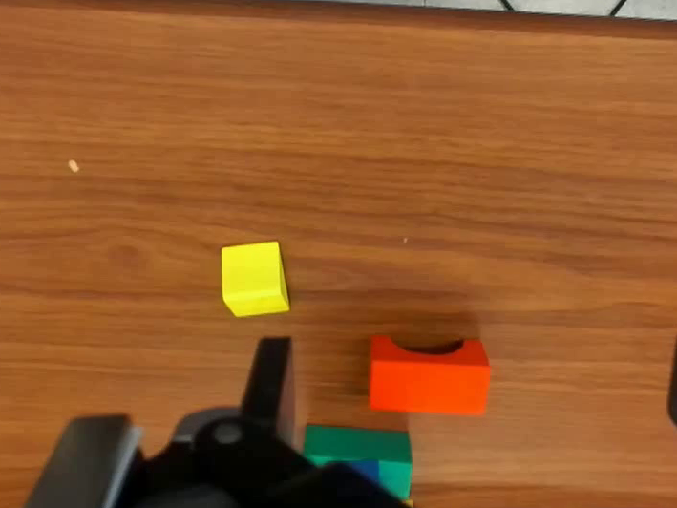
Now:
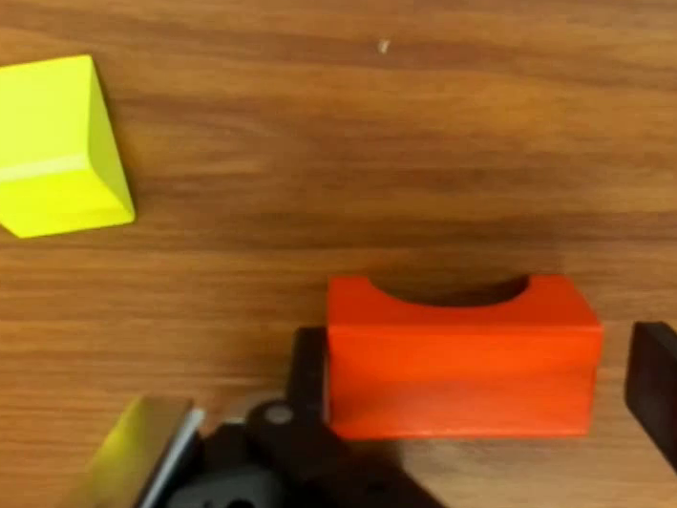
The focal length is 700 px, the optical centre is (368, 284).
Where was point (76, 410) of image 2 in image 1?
hidden
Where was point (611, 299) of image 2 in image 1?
[508, 349]
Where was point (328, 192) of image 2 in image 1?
[378, 299]
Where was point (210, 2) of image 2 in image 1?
[330, 221]
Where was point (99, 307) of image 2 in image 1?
hidden
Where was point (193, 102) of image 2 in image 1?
[320, 261]
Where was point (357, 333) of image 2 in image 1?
[384, 364]
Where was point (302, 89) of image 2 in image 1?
[368, 256]
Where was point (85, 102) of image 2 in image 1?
[277, 264]
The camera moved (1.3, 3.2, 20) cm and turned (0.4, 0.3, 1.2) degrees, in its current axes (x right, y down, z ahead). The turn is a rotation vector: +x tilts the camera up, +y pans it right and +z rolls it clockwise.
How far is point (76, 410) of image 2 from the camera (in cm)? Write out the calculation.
Same point in image 1: hidden, so can't triangulate
Depth by eye ~ 18.9 cm
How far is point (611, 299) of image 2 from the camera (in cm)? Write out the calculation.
Same point in image 1: (508, 349)
Lens distortion: small
Corrected for the turn = (508, 349) rotated by (-0.4, -0.3, -1.2) degrees = (506, 351)
Parallax in x = 506 - 611 = -105 px
Pixels from centre = 506 - 368 = 138 px
Depth = (focal length * move right - pixels from centre * move ahead) / parallax = (700 * 1.3 - 138 * 20) / (-105) = (910 - 2760) / (-105) = -1850 / (-105) = 17.6 cm
